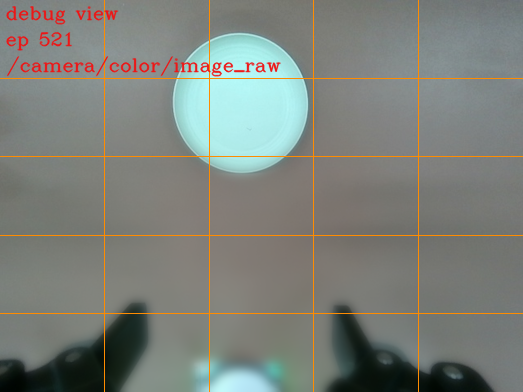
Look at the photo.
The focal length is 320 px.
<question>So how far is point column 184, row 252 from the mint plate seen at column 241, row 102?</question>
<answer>It comes to 0.306m.</answer>
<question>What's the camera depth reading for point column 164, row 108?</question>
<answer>0.551m.</answer>
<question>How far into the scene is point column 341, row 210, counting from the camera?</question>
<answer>About 0.598m.</answer>
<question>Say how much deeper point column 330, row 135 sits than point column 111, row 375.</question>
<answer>Point column 330, row 135 sits 0.448m further back.</answer>
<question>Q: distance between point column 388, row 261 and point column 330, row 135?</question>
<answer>Roughly 0.276m in a straight line.</answer>
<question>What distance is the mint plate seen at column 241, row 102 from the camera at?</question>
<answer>Depth: 0.548m.</answer>
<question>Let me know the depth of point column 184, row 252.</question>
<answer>It's 0.621m away.</answer>
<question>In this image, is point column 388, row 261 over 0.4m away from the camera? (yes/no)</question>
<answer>Yes</answer>
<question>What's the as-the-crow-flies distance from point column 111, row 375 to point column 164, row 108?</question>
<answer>Just about 0.502m.</answer>
